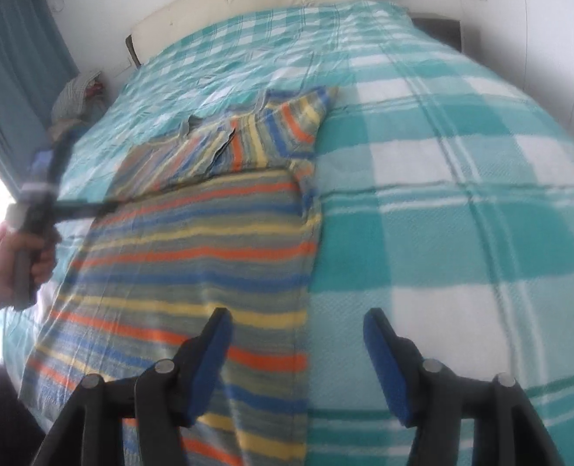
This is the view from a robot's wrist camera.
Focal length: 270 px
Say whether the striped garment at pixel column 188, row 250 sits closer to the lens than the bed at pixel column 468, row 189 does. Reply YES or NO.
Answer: NO
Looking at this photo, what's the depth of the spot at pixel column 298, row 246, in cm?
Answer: The depth is 19 cm.
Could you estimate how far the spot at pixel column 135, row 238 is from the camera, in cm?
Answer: The depth is 28 cm.
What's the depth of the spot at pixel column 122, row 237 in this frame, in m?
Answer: It's about 0.29 m away.
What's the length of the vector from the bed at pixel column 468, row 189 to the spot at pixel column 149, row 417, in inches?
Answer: Roughly 10 in.
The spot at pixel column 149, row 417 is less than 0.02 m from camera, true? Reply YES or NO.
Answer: NO
